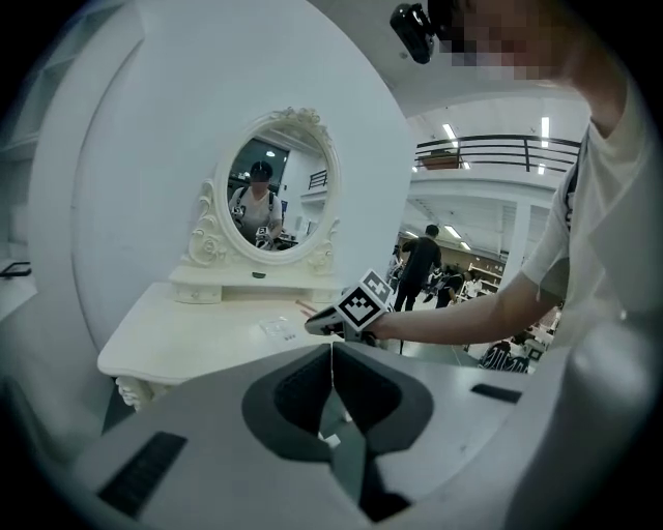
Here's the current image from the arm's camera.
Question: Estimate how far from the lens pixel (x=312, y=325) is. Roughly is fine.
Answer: Around 32 cm.

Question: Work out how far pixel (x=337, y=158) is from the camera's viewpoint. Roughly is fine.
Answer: Around 67 cm.

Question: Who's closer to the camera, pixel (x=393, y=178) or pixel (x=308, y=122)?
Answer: Pixel (x=308, y=122).

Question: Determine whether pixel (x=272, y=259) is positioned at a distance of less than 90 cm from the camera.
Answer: Yes.

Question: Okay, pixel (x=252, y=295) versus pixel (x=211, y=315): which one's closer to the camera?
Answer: Pixel (x=211, y=315).

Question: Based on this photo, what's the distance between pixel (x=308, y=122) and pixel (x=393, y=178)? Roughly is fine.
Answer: Around 68 cm.

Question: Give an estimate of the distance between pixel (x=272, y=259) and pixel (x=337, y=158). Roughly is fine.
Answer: Around 57 cm.

